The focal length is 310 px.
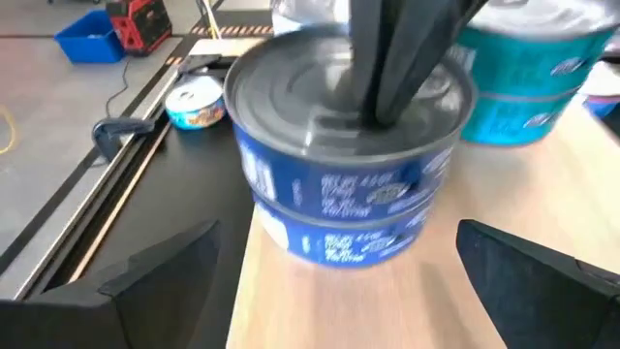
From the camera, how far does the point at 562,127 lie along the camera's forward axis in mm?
178

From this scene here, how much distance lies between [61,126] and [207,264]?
2.261 meters

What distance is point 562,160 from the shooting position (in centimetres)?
16.1

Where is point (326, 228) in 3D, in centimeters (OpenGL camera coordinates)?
(0.5, -1.7, -10.6)

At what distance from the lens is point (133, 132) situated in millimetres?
398

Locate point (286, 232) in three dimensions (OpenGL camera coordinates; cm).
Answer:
(-1.0, -2.1, -11.8)

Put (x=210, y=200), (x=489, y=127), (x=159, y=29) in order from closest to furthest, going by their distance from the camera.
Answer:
1. (x=489, y=127)
2. (x=210, y=200)
3. (x=159, y=29)

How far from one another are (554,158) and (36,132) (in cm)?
237.5

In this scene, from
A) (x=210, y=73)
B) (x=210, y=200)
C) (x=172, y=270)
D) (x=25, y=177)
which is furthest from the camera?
(x=25, y=177)

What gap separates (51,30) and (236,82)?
11.897 ft

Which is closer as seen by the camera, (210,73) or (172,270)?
(172,270)

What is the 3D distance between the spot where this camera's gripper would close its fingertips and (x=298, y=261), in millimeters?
30

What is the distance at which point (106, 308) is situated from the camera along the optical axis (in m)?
0.055

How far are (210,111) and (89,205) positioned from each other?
0.587ft

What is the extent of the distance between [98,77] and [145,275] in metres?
2.681

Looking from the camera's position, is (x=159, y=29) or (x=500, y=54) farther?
(x=159, y=29)

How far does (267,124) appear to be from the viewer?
95 mm

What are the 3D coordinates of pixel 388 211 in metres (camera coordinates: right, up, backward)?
(0.025, -0.011, -0.101)

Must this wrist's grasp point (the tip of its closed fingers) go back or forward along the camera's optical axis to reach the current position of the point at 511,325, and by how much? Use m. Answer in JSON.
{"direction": "back", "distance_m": 0.028}

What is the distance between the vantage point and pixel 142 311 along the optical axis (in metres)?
0.065

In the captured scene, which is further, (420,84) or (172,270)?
(420,84)

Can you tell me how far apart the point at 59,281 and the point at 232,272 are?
0.516ft

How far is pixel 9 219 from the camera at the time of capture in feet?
4.497

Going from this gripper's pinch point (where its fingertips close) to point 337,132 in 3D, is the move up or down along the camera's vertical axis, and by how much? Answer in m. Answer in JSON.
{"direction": "up", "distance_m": 0.033}

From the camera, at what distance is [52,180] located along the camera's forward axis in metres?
1.516

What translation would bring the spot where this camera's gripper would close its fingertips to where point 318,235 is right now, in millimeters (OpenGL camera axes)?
(-8, -1, -1)

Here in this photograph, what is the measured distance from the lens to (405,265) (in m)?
0.126
